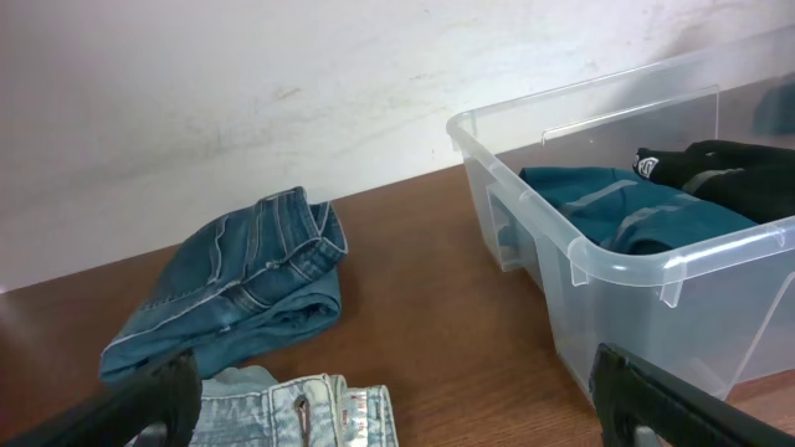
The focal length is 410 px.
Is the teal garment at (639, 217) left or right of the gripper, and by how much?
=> Right: 0.166 metres.
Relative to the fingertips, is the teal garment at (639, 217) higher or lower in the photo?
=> Higher.
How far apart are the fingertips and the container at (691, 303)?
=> Roughly 0.161 metres.
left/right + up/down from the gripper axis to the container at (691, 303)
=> Right: 0.134 metres, then down: 0.041 metres.
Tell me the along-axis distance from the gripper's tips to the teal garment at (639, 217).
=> Roughly 0.179 metres.
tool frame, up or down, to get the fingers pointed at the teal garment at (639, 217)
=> Down.
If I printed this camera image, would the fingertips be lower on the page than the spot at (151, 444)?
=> No.
